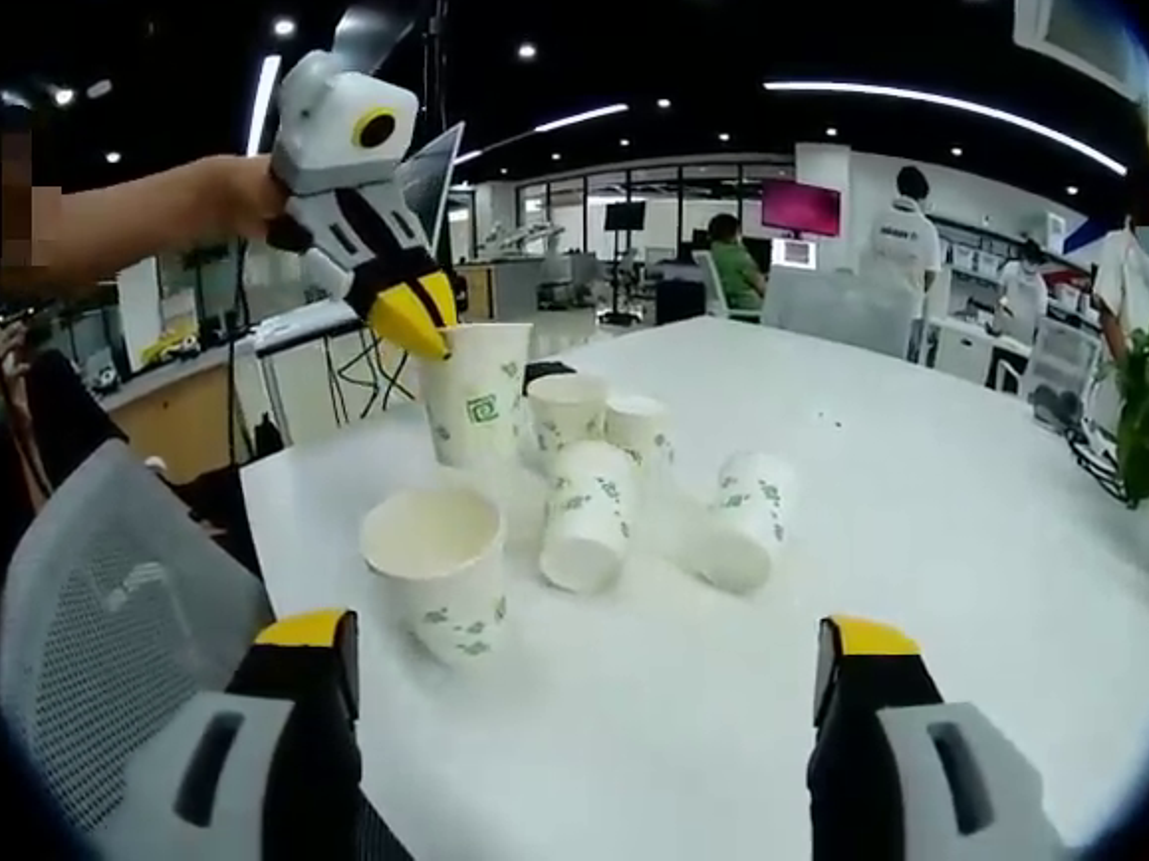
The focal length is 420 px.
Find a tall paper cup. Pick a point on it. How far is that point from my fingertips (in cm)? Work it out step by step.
Where the fingertips would meet: pixel (619, 587), depth ≈ 12.8 cm
Tall paper cup: pixel (568, 403), depth ≈ 34.6 cm
Ahead = object depth − fingertip depth = 34.6 − 12.8 = 21.8 cm
Right of the fingertips ≈ -2.4 cm
Down from the fingertips ≈ -6.6 cm
Total distance = √(ahead² + right² + down²) = √(21.8² + (-2.4)² + (-6.6)²) = 22.9 cm
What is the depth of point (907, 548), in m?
0.27
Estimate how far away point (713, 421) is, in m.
0.51
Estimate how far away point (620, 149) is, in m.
4.84
